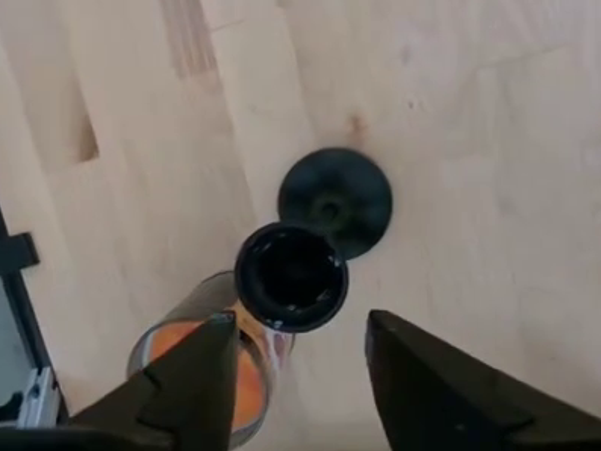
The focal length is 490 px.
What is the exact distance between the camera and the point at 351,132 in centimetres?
29.6

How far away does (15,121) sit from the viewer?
326mm

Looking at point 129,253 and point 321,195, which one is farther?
point 129,253

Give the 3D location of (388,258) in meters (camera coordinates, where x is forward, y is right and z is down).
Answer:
(0.304, 0.052, 0.020)

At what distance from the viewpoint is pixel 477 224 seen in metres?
0.29

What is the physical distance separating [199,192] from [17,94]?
0.15m

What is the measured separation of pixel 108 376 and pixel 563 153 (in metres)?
0.33

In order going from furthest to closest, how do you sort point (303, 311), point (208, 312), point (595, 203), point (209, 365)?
point (595, 203) > point (208, 312) > point (303, 311) > point (209, 365)

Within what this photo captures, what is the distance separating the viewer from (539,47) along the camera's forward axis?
0.901 feet

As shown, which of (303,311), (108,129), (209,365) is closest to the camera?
(209,365)

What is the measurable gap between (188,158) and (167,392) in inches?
10.32

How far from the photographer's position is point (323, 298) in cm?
14.3

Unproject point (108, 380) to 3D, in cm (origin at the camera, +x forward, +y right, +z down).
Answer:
(34.9, -14.4, 11.6)

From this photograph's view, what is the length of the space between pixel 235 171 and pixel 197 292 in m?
0.08

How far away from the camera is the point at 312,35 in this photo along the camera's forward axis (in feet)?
0.95

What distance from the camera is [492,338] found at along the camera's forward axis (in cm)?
30.2

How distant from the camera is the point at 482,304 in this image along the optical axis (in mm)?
300

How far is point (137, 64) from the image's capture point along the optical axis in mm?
308

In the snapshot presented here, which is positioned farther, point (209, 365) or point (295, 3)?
point (295, 3)

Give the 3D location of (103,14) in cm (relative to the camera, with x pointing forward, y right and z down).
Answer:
(30.6, -12.6, -13.5)

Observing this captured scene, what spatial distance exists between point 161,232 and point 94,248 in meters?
0.05

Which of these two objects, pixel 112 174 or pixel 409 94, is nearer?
pixel 409 94

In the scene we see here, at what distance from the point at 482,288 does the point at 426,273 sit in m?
0.03
